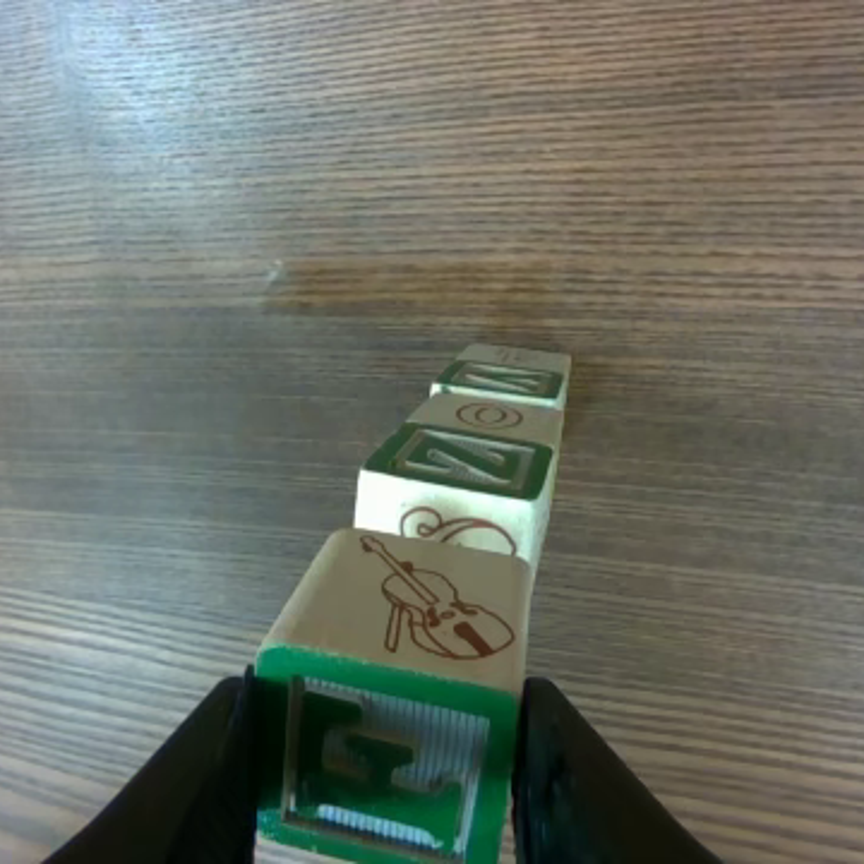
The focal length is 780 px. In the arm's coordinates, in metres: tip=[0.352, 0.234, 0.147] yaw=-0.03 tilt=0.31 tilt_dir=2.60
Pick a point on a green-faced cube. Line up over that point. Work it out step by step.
Green-faced cube: at (392, 646)
Going straight down, the gripper lands at: (387, 715)
Gap right in the picture ~ 0.002 m
Gap up in the picture ~ 0.011 m
Picture right, in the arm's axes = (cos(yaw), sin(yaw)) = (cos(-0.03), sin(-0.03)) = (1.000, -0.030)
Picture up, in the arm's axes = (-sin(yaw), cos(yaw)) = (0.030, 1.000)
Move = gap right * picture right + gap up * picture up = 0.002 * (1.000, -0.030) + 0.011 * (0.030, 1.000) = (0.002, 0.011) m
Goal = tip + move = (0.352, 0.234) + (0.002, 0.011) = (0.354, 0.245) m
Distance to move = sqrt(0.002**2 + 0.011**2) = 0.011 m
Lined up before moving (within 0.02 m)? 0.011 < 0.02, so yes
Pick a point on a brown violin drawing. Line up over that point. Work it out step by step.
Brown violin drawing: at (457, 627)
Going straight down, the gripper lands at: (387, 715)
Gap right in the picture ~ 0.008 m
Gap up in the picture ~ 0.011 m
Picture right, in the arm's axes = (cos(yaw), sin(yaw)) = (cos(-0.03), sin(-0.03)) = (1.000, -0.030)
Picture up, in the arm's axes = (-sin(yaw), cos(yaw)) = (0.030, 1.000)
Move = gap right * picture right + gap up * picture up = 0.008 * (1.000, -0.030) + 0.011 * (0.030, 1.000) = (0.008, 0.011) m
Goal = tip + move = (0.352, 0.234) + (0.008, 0.011) = (0.360, 0.245) m
Distance to move = sqrt(0.008**2 + 0.011**2) = 0.014 m
Lined up before moving (within 0.02 m)? 0.014 < 0.02, so yes
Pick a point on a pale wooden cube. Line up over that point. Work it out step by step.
Pale wooden cube: at (457, 478)
Going straight down, the gripper lands at: (387, 715)
Gap right in the picture ~ 0.001 m
Gap up in the picture ~ 0.016 m
Picture right, in the arm's axes = (cos(yaw), sin(yaw)) = (cos(-0.03), sin(-0.03)) = (1.000, -0.030)
Picture up, in the arm's axes = (-sin(yaw), cos(yaw)) = (0.030, 1.000)
Move = gap right * picture right + gap up * picture up = 0.001 * (1.000, -0.030) + 0.016 * (0.030, 1.000) = (0.001, 0.016) m
Goal = tip + move = (0.352, 0.234) + (0.001, 0.016) = (0.353, 0.250) m
Distance to move = sqrt(0.001**2 + 0.016**2) = 0.016 m
Lined up before moving (within 0.02 m)? 0.016 < 0.02, so yes
